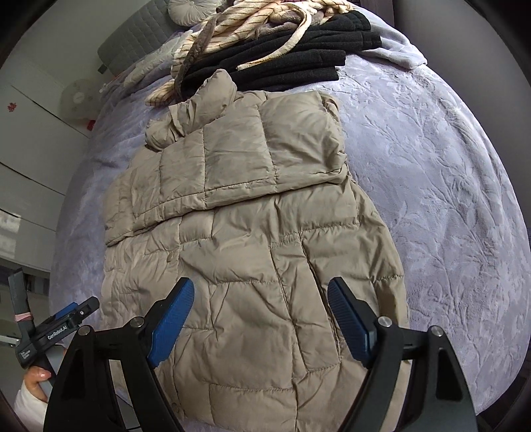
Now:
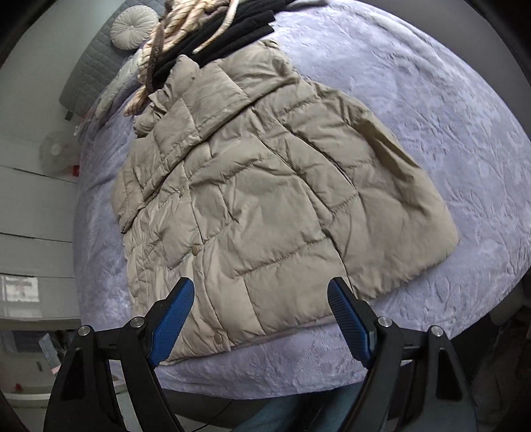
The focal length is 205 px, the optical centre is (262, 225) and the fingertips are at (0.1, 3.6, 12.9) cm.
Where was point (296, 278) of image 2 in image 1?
[253, 409]
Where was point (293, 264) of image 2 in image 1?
[254, 398]
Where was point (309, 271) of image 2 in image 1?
[266, 409]
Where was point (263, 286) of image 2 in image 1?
[224, 401]
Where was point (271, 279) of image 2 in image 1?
[232, 399]
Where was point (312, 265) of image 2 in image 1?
[270, 405]
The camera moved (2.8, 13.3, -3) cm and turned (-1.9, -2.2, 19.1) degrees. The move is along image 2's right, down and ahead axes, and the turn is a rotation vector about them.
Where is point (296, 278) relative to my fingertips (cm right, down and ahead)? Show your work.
Match in image 1: (253, 409)
Lens distortion: too large to triangulate
Depth by eye ≈ 19.8 cm
Right of the camera ≈ 3.4 cm
Down from the camera ≈ 5.4 cm
From the fingertips = (right, down, depth) - fingertips = (3.4, 5.4, 19.8) - (0.1, 3.6, 12.9) = (3.3, 1.8, 6.9) cm
Would the fingertips close on that exact spot? no
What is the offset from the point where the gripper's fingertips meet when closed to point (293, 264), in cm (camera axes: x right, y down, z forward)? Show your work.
Match in image 1: (254, 398)
Lens distortion: too large to triangulate
Depth by eye ≈ 20.3 cm
Right of the camera = (x - centre x) * depth / focal length = (293 - 262) * 20.3 / 205 = 3.1 cm
Down from the camera = (y - centre y) * depth / focal length = (264 - 225) * 20.3 / 205 = 3.9 cm
From the fingertips = (right, down, depth) - fingertips = (3.1, 3.9, 20.3) - (0.1, 3.6, 12.9) = (3.0, 0.3, 7.4) cm
Would the fingertips close on that exact spot? no
